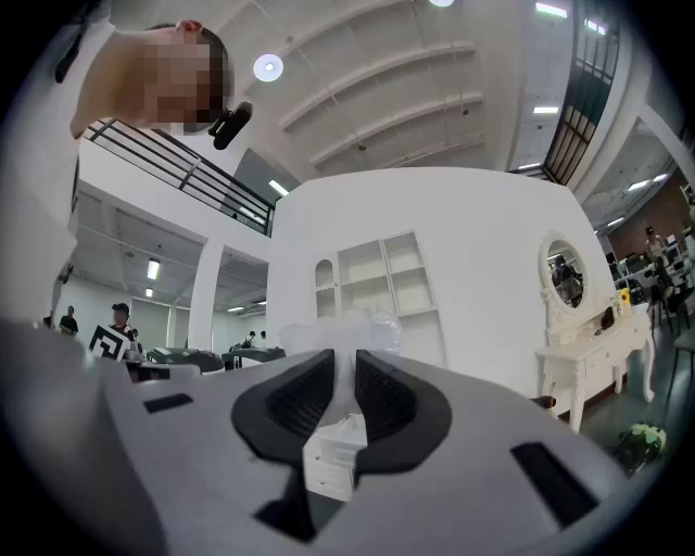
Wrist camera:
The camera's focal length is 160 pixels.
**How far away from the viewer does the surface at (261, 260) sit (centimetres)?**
Approximately 238 centimetres.

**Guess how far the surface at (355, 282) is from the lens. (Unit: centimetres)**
Approximately 134 centimetres.

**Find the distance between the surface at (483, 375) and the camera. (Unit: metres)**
Approximately 0.89 metres.

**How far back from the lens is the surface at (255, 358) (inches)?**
Approximately 50 inches.

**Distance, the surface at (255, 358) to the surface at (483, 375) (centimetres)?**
Approximately 190 centimetres.

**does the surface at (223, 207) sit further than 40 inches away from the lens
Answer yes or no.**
Yes.

